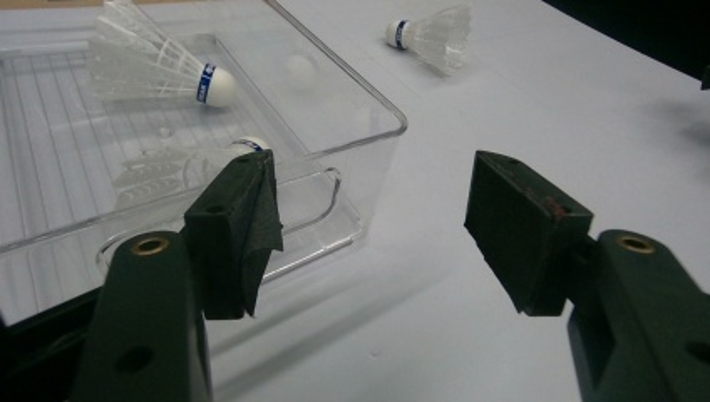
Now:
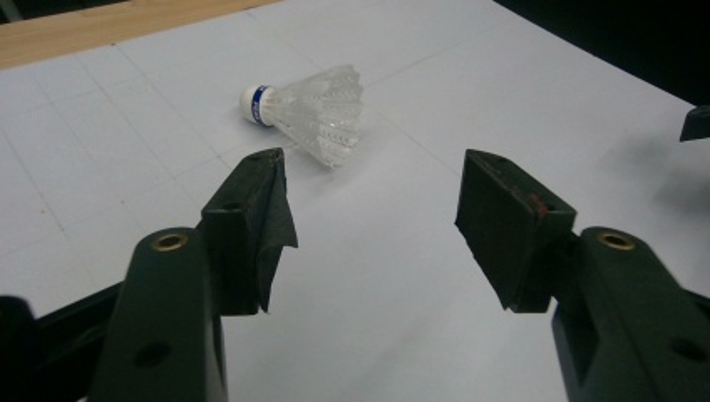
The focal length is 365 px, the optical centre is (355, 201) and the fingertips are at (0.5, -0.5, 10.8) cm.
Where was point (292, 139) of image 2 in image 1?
[421, 56]
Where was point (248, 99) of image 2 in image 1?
[394, 28]
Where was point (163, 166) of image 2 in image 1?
[338, 55]
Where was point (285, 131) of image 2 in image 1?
[418, 48]
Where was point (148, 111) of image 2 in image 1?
[324, 30]
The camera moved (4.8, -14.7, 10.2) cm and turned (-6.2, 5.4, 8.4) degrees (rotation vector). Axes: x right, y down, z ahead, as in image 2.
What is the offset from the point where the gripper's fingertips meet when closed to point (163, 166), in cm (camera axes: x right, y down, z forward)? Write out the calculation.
Match in image 1: (338, 55)
Lens distortion: small
Without the rotation = (338, 55) rotated by (6.2, -5.4, -8.4) degrees = (276, 12)
Parallax in y = 12 - 166 = -154 px
Pixels from centre = 12 - 201 = -189 px
Depth = (focal length * move down - pixels from centre * move ahead) / parallax = (365 * (-14.7) - (-189) * 10.2) / (-154) = (-5365.5 - (-1927.8)) / (-154) = -3437.7 / (-154) = 22.3 cm
Right of the camera: about -11.9 cm
Down from the camera: about -2.2 cm
From the fingertips = (right, down, depth) - fingertips = (-11.9, -2.2, 22.3) - (0.5, -0.5, 10.8) = (-12.4, -1.7, 11.5) cm
Between the fingers? no
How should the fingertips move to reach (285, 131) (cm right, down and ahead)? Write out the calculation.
Match in image 1: (418, 48)
Lens distortion: small
Without the rotation = (418, 48) rotated by (6.2, -5.4, -8.4) degrees = (359, -5)
Parallax in y = -5 - 131 = -136 px
Pixels from centre = -5 - 201 = -206 px
Depth = (focal length * move down - pixels from centre * move ahead) / parallax = (365 * (-14.7) - (-206) * 10.2) / (-136) = (-5365.5 - (-2101.2)) / (-136) = -3264.3 / (-136) = 24.0 cm
Right of the camera = (x - centre x) * depth / focal length = (285 - 355) * 24.0 / 365 = -4.6 cm
Down from the camera = (y - centre y) * depth / focal length = (131 - 201) * 24.0 / 365 = -4.6 cm
From the fingertips = (right, down, depth) - fingertips = (-4.6, -4.6, 24.0) - (0.5, -0.5, 10.8) = (-5.1, -4.1, 13.2) cm
Between the fingers? no
